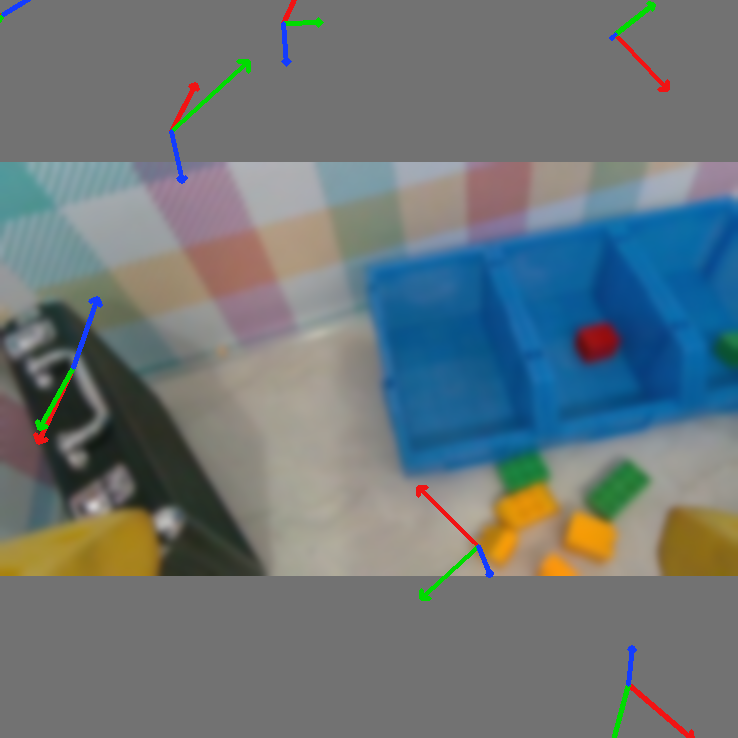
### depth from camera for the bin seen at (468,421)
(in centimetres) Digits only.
59.1

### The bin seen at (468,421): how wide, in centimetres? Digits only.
14.7

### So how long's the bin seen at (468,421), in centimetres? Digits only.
24.5

